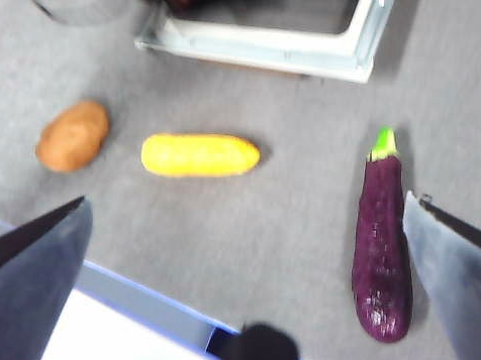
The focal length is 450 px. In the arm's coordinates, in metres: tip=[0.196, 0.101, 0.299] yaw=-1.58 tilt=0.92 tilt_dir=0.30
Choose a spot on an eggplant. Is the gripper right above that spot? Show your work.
Eggplant: at (382, 287)
Going straight down, the gripper lands at: (374, 305)
Offset right in the image ≈ 0.007 m
Offset up in the image ≈ 0.012 m
Image right, in the arm's axes = (cos(yaw), sin(yaw)) = (cos(-1.58), sin(-1.58)) = (-0.009, -1.000)
Image up, in the arm's axes = (-sin(yaw), cos(yaw)) = (1.000, -0.009)
Move = offset right × image right + offset up × image up = 0.007 × (-0.009, -1.000) + 0.012 × (1.000, -0.009) = (0.012, -0.007) m
Goal = tip + move = (0.196, 0.101) + (0.012, -0.007) = (0.208, 0.094) m
Distance to move = √(0.012² + (-0.007)²) = 0.014 m
Lined up (within 0.02 m)? 0.014 < 0.02, so yes
